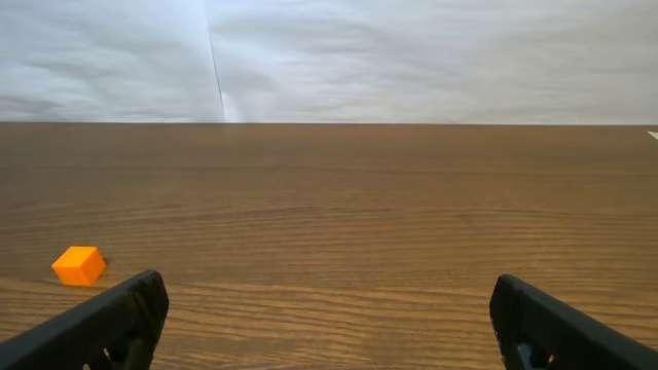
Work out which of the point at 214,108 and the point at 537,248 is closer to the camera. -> point at 537,248
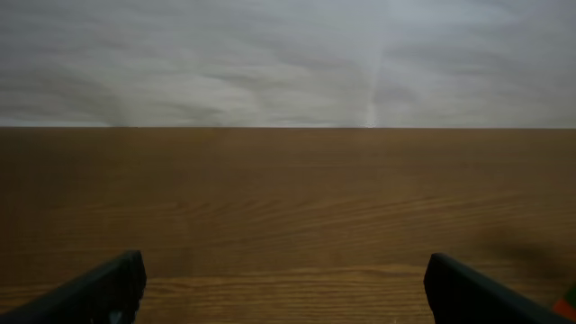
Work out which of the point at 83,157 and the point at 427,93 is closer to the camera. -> point at 83,157
